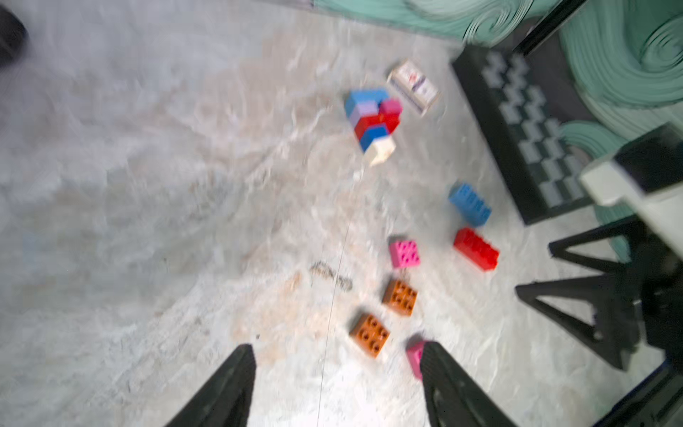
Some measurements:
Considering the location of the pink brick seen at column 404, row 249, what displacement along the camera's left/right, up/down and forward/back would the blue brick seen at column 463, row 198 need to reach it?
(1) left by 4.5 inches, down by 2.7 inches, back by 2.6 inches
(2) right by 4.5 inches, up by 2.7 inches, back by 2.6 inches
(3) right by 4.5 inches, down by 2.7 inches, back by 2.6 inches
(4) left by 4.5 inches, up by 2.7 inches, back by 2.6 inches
(1)

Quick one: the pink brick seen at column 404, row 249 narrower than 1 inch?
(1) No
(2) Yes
(1)

